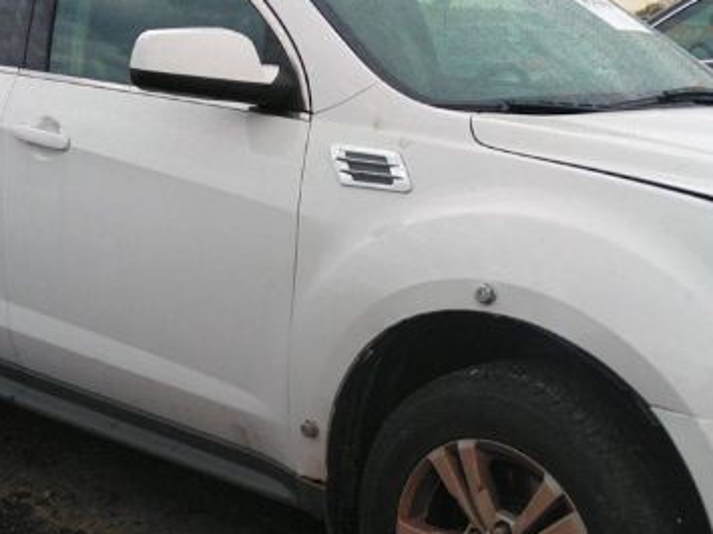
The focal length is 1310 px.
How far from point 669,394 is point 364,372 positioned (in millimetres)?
795

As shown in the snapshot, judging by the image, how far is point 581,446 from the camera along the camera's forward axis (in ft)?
8.07

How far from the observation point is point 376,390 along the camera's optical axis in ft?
9.76

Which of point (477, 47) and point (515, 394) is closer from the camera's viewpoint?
point (515, 394)

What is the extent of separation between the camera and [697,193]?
2.44m

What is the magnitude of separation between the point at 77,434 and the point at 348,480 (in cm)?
204

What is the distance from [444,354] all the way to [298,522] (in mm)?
1327

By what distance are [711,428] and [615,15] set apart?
1.97 meters

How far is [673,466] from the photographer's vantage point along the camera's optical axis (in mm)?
2432

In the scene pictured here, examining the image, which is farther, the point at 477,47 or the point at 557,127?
the point at 477,47

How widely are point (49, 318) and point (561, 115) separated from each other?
5.19ft

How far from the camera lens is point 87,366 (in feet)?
11.9

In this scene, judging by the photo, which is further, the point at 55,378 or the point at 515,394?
the point at 55,378

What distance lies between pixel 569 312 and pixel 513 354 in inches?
11.7

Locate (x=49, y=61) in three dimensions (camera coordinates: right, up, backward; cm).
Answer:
(-86, 58, -379)

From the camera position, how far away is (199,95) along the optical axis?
315cm

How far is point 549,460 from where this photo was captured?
251 cm

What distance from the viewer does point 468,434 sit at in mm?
2654

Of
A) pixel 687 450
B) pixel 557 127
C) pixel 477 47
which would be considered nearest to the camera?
pixel 687 450

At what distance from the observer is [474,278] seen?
2652 millimetres

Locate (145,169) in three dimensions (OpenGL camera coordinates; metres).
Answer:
(-0.53, 0.24, -3.37)

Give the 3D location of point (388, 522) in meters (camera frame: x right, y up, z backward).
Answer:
(0.07, -0.56, -2.84)

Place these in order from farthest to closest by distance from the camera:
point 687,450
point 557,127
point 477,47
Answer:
point 477,47 → point 557,127 → point 687,450
